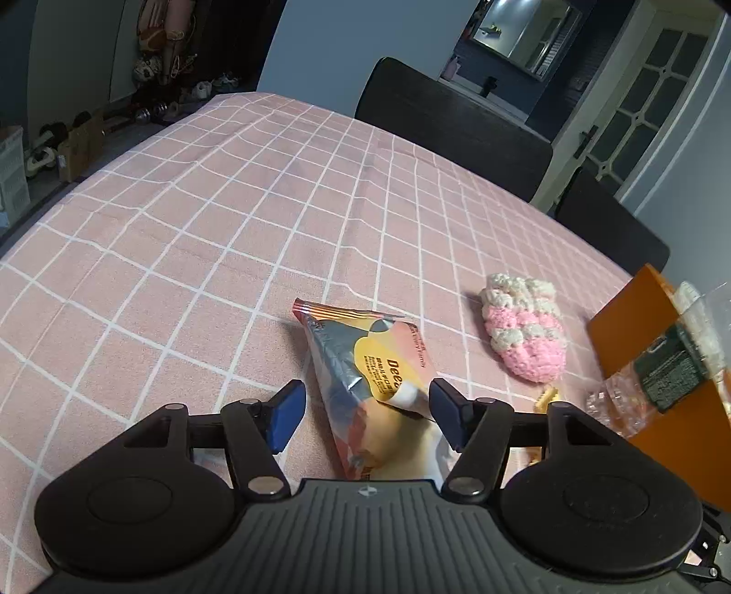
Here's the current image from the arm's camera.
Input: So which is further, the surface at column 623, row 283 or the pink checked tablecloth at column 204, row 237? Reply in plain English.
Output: The surface at column 623, row 283 is the farther one.
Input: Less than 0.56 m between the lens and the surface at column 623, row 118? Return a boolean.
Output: False
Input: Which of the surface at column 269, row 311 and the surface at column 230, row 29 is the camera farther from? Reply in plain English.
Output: The farther one is the surface at column 230, row 29.
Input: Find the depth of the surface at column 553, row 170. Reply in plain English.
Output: Roughly 1.73 m.
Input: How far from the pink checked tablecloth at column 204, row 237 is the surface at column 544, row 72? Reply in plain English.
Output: The distance is about 2.64 m.
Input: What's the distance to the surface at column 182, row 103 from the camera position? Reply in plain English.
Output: Somewhere near 2.05 m.
